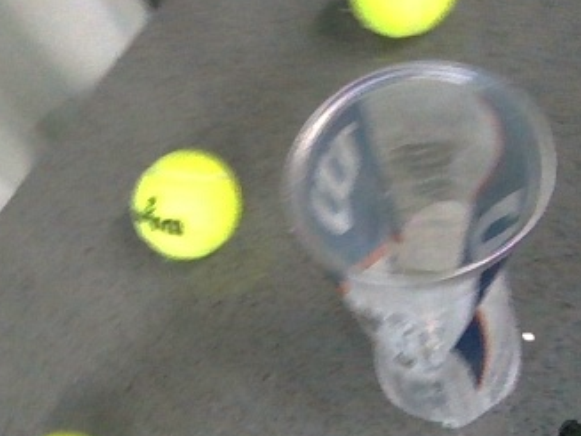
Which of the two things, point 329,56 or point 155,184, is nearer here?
point 155,184

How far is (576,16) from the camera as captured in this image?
1.598 feet

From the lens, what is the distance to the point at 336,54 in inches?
20.72

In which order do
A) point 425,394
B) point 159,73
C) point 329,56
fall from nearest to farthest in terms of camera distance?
point 425,394, point 329,56, point 159,73

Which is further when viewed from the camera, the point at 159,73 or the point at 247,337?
the point at 159,73

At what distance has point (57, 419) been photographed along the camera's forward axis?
1.466 feet

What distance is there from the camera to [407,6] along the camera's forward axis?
0.47m

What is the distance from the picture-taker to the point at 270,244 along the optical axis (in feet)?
1.53

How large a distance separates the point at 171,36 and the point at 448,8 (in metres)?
0.22

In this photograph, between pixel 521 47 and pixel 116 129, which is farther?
pixel 116 129

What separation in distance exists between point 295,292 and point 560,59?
0.711ft

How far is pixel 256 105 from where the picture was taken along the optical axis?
0.53 metres

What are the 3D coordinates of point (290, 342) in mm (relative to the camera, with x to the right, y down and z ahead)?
(0, 75, 429)

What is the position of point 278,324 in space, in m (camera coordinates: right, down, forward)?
(-0.008, 0.066, 0.436)

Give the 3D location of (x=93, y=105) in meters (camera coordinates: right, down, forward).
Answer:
(-0.161, -0.091, 0.575)

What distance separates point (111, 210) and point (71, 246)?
3.9 cm

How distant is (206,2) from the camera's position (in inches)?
23.27

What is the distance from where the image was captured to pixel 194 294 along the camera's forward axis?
464mm

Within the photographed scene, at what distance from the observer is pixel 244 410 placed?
1.362ft

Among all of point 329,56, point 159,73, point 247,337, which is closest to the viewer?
point 247,337

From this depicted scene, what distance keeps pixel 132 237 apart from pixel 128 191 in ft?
0.13

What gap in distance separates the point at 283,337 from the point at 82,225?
0.617 feet

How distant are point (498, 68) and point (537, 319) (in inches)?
6.78
